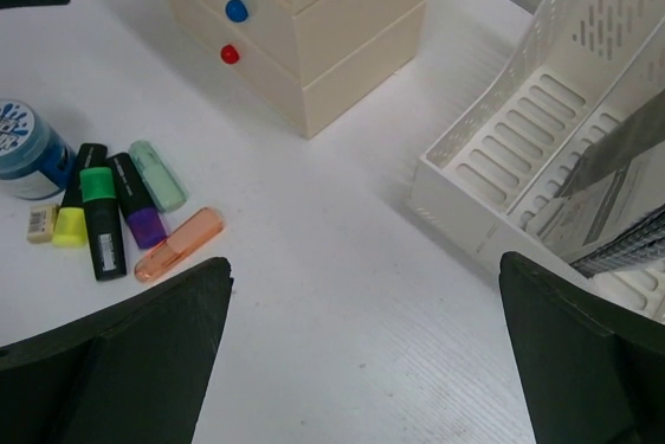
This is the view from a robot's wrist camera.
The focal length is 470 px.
- Sweeping sideways from the photo's centre, which direction gets you to the blue jar before you hit the edge, left or right?
= left
- If I push the blue jar from its right side, will it move away from the centre or toward the centre of the photo?
= away from the centre
